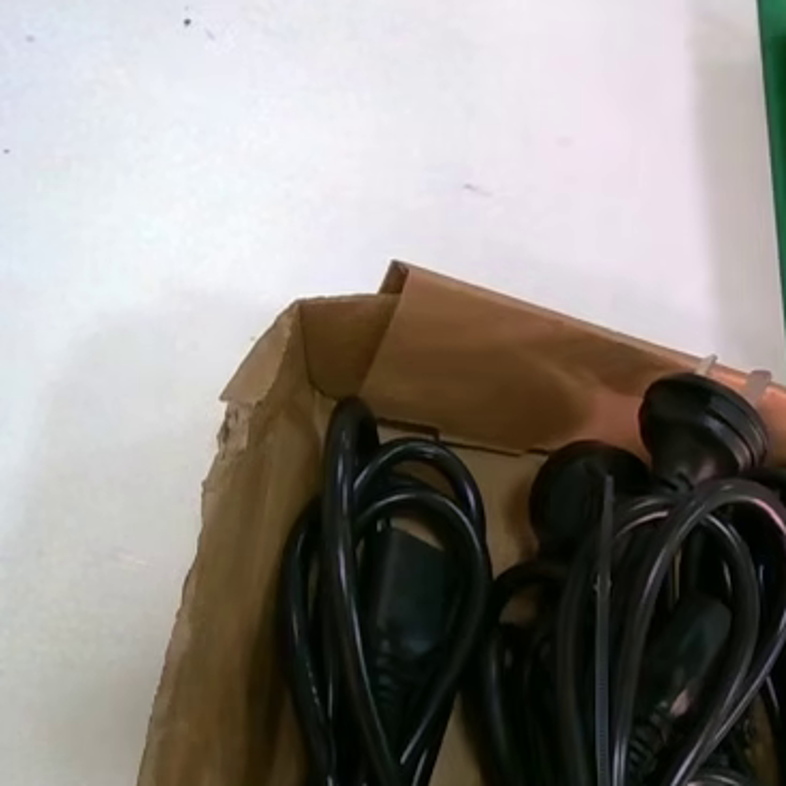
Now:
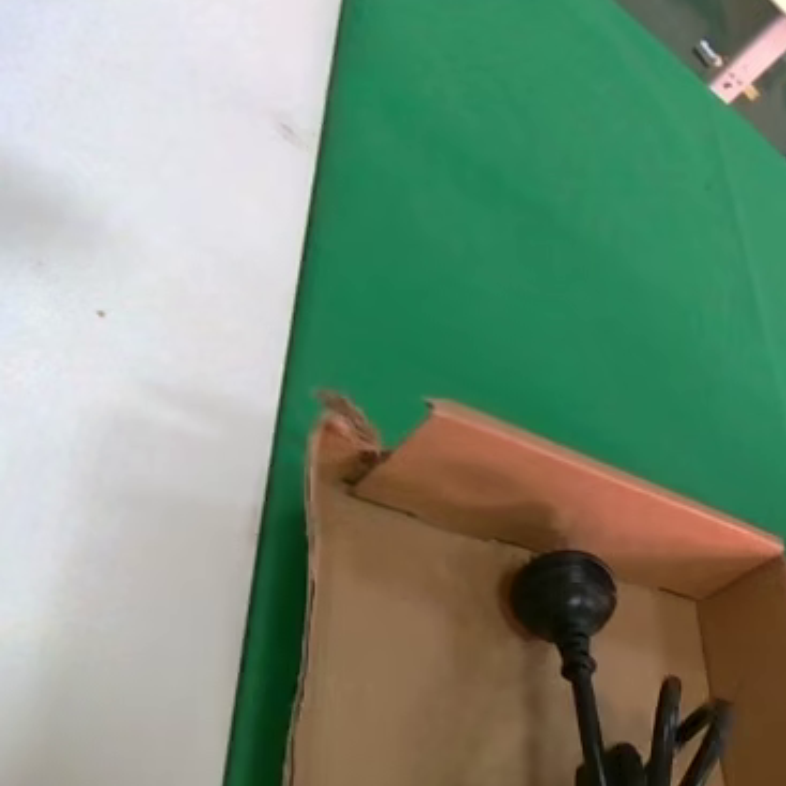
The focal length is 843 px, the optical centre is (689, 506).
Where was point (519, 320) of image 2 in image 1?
out of view
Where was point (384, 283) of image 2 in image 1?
out of view
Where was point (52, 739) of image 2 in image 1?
[704, 101]
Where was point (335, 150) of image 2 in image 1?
out of view
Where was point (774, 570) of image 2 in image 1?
out of view
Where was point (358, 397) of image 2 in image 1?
out of view
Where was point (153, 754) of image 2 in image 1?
[740, 123]
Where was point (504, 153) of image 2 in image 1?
out of view
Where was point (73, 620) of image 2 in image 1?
[699, 54]
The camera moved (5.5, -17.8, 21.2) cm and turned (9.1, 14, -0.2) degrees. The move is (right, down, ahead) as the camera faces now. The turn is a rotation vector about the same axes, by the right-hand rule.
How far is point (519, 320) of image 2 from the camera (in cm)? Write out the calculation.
Match in image 1: out of view, so can't triangulate
Estimated depth: about 37.8 cm
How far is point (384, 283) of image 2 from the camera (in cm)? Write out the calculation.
Match in image 1: out of view, so can't triangulate
Estimated depth: about 32.5 cm
